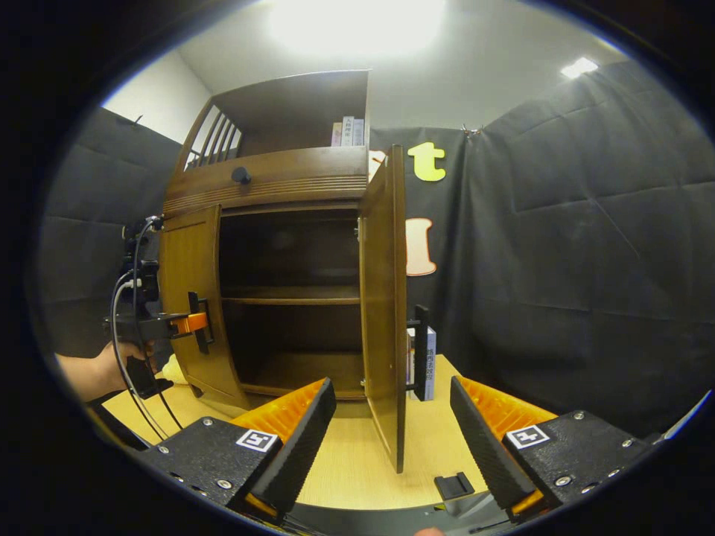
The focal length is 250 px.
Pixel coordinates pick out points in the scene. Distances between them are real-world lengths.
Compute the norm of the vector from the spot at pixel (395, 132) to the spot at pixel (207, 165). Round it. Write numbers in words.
one hundred thirteen centimetres
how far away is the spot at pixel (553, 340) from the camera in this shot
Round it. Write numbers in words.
forty-nine centimetres
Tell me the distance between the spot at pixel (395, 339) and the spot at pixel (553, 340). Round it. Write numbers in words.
sixty-two centimetres
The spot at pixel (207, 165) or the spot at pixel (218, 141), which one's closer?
the spot at pixel (207, 165)
